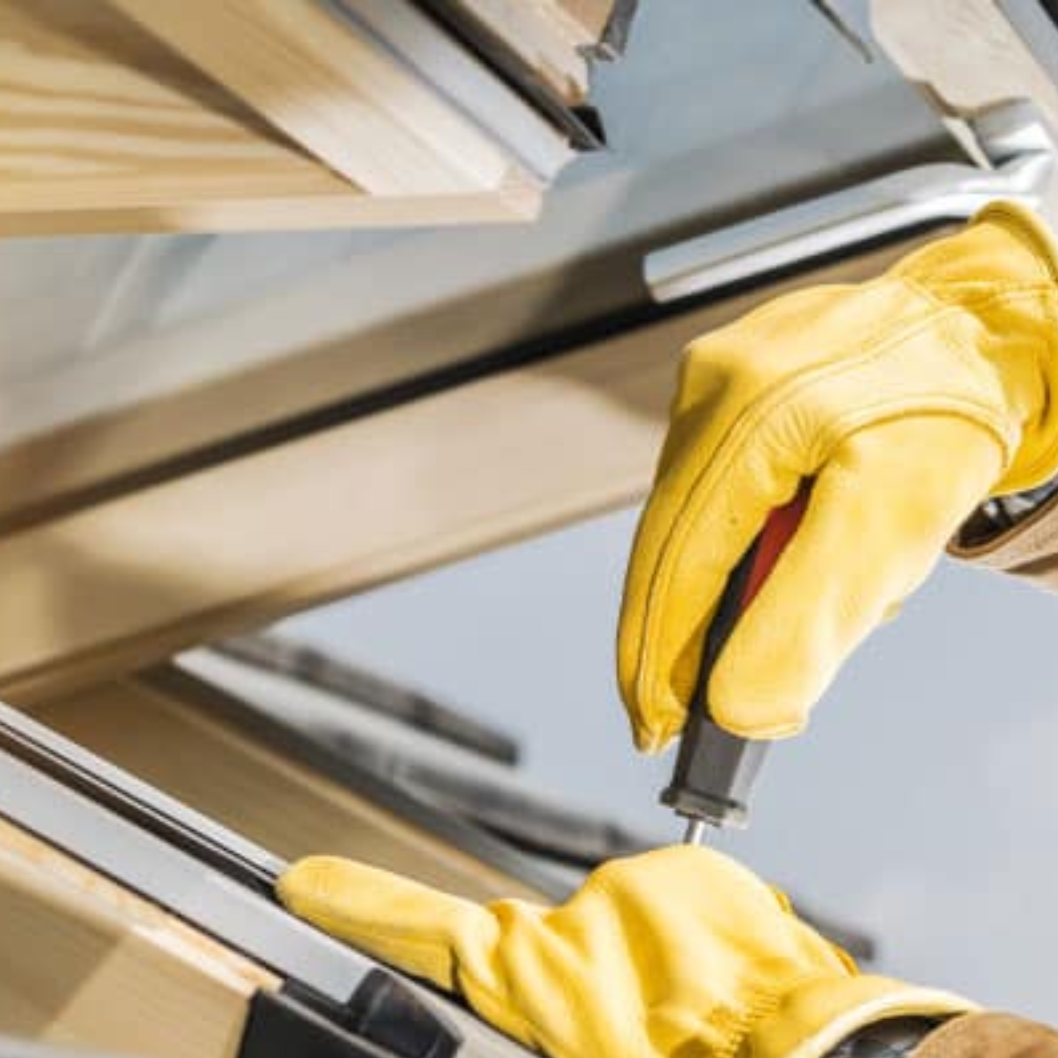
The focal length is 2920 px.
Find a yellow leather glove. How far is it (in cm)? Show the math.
Location: (636, 992)
Edge pixels: (285, 875), (966, 1008)
Apparent size = sqrt((966 - 285)^2 + (1008 - 875)^2) = 694 px
Real size ≈ 22.6 cm
Depth = focal length * real size / apparent size = 2920 * 22.6 / 694 = 95.1 cm
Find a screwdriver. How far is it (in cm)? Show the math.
Location: (703, 737)
Edge pixels: (692, 844), (804, 485)
Apparent size = sqrt((804 - 692)^2 + (844 - 485)^2) = 376 px
Real size ≈ 14.0 cm
Depth = focal length * real size / apparent size = 2920 * 14.0 / 376 = 108.7 cm
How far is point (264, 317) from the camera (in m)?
1.61
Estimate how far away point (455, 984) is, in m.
0.96
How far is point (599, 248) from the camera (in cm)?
154.3
